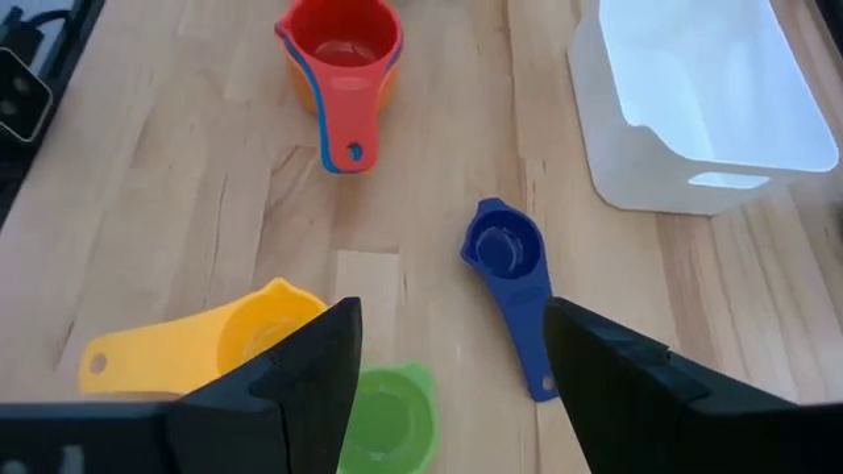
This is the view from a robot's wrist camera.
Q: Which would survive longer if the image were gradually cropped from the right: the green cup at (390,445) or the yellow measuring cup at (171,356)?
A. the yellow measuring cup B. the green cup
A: A
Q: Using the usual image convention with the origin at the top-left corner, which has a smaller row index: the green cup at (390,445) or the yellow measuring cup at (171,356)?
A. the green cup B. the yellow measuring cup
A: B
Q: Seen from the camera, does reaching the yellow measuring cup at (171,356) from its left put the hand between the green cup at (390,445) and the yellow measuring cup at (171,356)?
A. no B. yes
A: A
